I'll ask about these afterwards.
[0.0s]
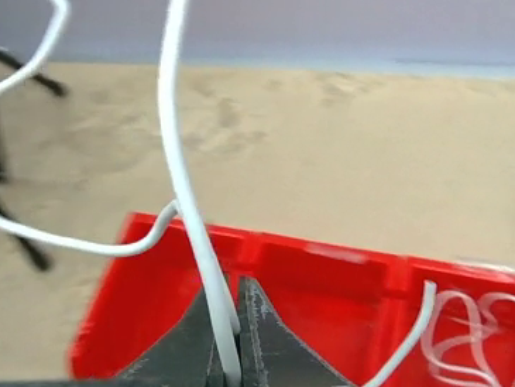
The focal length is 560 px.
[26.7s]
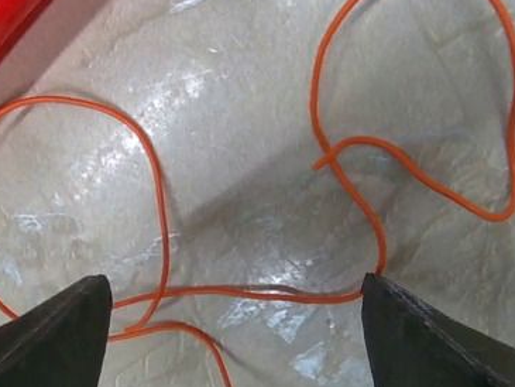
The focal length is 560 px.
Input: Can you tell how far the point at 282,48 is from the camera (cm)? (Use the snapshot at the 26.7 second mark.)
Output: 14.5 cm.
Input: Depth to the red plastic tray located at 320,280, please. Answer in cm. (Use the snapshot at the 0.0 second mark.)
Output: 48.4 cm.
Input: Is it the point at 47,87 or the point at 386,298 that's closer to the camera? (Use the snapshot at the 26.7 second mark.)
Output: The point at 386,298.
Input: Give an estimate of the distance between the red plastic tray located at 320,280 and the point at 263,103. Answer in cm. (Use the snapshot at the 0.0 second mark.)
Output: 26.1 cm.
